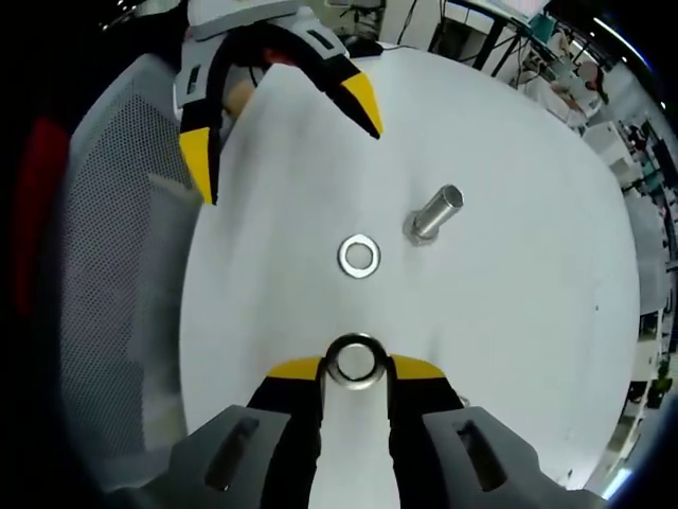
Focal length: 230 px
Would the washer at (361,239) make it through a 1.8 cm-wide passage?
No
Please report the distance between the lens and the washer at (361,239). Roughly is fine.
19 cm
